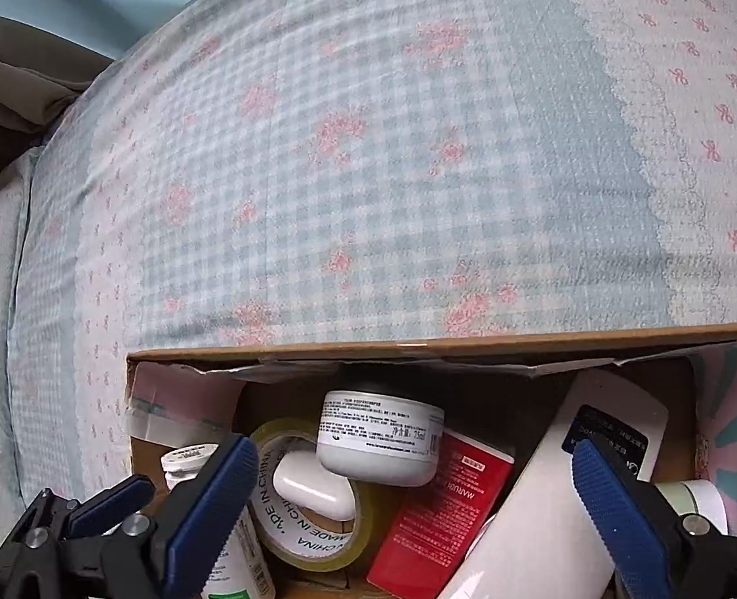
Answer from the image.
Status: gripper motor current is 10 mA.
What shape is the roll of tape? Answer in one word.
Round
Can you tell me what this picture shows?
A gripper with blue pads reaches over a cardboard box holding a roll of tape, a small white jar, a red packet and other containers, next to a checked floral fabric.
What distance is the checked floral bedsheet @ [412, 141] from the camera at in inches? Reply in plain English.
The checked floral bedsheet @ [412, 141] sits about 9.5 in away.
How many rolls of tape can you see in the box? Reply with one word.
One
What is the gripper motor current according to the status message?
The gripper motor current is 10 mA.
